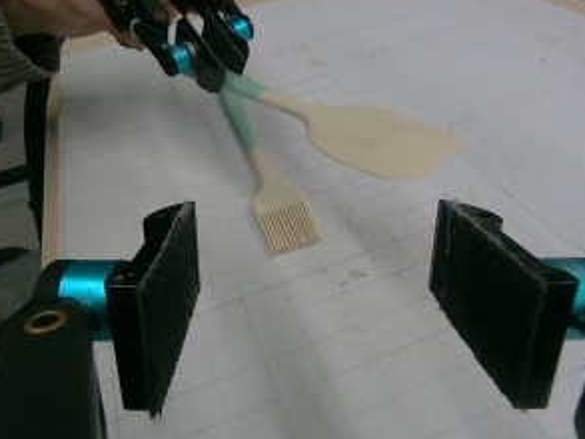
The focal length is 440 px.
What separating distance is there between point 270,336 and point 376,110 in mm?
120

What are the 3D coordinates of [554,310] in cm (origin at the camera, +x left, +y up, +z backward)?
(-4.1, -1.4, -7.0)

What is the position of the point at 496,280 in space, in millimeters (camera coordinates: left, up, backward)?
(-37, -11, -81)

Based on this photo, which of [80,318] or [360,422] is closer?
[80,318]

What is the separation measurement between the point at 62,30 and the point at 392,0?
1.186 ft

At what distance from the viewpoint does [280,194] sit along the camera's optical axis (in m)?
0.279

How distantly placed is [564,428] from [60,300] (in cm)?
19.8

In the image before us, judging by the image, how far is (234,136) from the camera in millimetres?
340

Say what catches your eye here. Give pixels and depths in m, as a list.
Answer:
- brush (278, 210): 0.268 m

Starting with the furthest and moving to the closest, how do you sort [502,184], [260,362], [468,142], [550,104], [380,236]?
[550,104] → [468,142] → [502,184] → [380,236] → [260,362]

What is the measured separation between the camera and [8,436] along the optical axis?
0.145 feet

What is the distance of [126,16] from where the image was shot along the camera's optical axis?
23.6 centimetres

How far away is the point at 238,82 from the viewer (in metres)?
0.242

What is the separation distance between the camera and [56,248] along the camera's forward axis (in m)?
0.272

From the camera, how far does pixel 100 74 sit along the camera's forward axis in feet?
1.440

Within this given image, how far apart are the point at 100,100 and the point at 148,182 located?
0.147 meters

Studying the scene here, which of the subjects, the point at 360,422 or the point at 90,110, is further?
the point at 90,110

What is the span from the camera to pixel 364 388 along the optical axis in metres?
0.197
